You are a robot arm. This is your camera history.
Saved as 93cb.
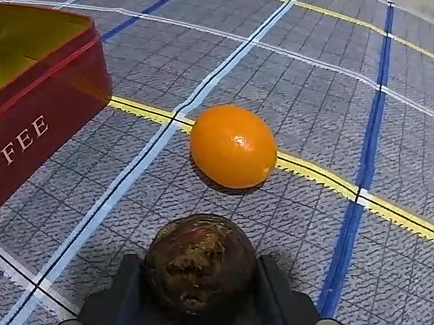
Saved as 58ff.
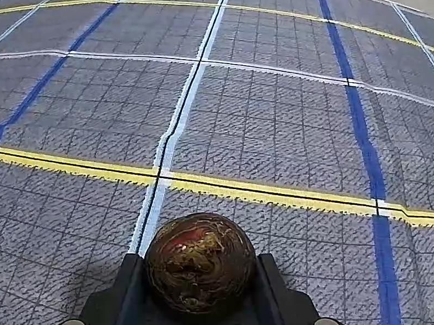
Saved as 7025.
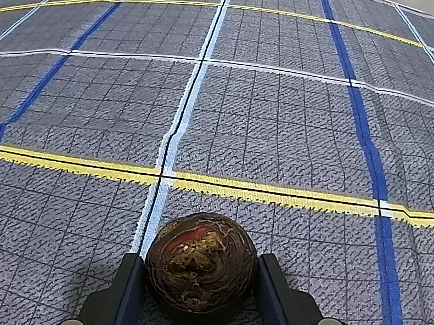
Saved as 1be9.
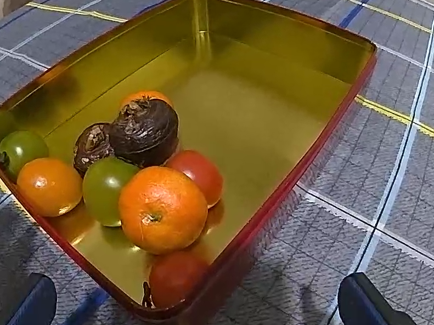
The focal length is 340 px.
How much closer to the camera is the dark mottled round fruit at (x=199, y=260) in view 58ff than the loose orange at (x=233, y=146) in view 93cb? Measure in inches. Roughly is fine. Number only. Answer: 1
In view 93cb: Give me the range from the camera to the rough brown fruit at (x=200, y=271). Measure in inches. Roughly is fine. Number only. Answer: 4
